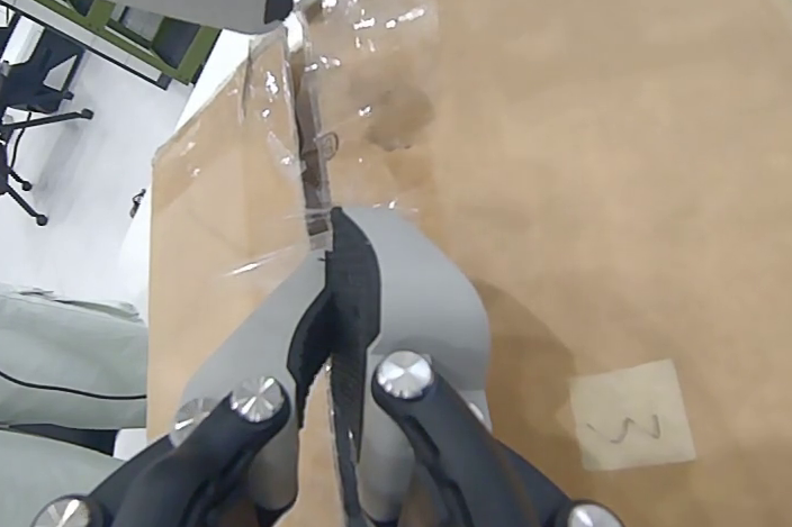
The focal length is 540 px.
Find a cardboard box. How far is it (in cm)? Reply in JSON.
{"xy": [682, 226], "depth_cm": 10.2}
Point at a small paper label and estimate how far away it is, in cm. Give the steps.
Pixel: (631, 419)
Edges: (576, 431), (684, 408)
Apparent size = √((684 - 576)² + (431 - 408)²) = 110 px
Physical size ≈ 2.0 cm
Depth = focal length · physical size / apparent size = 540 · 2.0 / 110 = 9.8 cm
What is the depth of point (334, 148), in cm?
17.2
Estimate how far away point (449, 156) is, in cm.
14.3
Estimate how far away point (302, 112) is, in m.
0.188
